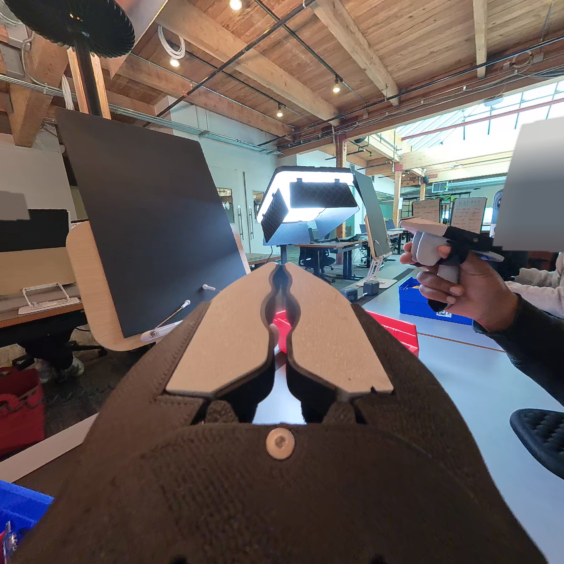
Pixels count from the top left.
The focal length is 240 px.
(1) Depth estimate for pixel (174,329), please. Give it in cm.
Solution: about 8.3cm
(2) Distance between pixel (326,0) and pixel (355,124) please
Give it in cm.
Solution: about 281.0cm
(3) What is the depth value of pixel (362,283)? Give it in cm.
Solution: about 132.0cm
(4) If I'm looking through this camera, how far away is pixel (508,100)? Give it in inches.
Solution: about 164.5in
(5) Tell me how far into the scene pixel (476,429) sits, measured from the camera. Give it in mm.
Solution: about 382mm
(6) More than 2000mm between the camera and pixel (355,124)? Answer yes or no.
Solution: yes
